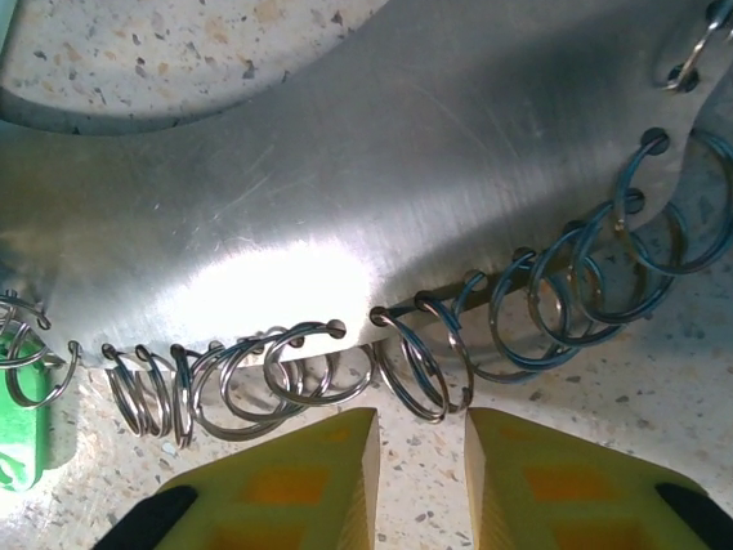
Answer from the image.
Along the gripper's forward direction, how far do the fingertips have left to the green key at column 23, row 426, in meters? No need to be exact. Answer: The green key at column 23, row 426 is 0.03 meters ahead.
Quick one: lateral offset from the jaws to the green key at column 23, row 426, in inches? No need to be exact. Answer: Approximately 4 inches left.
